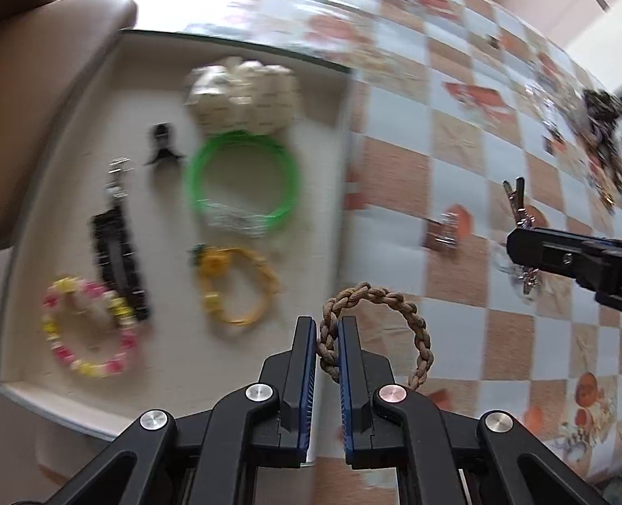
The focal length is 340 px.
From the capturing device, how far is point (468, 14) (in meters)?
0.38

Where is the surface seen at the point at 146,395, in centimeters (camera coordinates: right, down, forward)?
(-10.6, 9.2, 18.7)

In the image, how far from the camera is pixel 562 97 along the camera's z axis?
1.270ft

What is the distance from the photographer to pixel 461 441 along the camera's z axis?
0.07 m

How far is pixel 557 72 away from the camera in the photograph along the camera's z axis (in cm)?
40.6

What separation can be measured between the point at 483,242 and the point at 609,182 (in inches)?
13.36

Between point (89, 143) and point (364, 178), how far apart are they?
0.22 meters

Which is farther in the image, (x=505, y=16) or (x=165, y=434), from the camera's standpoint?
(x=505, y=16)

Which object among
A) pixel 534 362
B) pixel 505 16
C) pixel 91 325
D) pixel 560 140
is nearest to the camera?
pixel 91 325

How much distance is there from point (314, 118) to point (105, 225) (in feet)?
0.59

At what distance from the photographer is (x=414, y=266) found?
0.840 feet

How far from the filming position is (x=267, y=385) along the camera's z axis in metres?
0.08

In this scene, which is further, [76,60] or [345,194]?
[76,60]

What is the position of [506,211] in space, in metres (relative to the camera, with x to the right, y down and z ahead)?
(0.192, -0.039, 0.294)

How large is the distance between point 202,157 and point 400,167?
0.16m

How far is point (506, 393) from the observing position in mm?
246

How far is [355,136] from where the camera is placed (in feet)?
0.90

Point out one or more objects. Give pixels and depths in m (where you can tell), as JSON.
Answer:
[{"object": "jewelry tray", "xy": [92, 93], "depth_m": 0.208}, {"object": "pink-and-yellow bead bracelet", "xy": [89, 336]}, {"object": "braided brown rope bracelet", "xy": [380, 325]}, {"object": "white spotted hair bow", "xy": [244, 93], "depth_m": 0.211}, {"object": "black beaded strap", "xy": [116, 259], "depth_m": 0.195}, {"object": "green bangle", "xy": [244, 184]}]
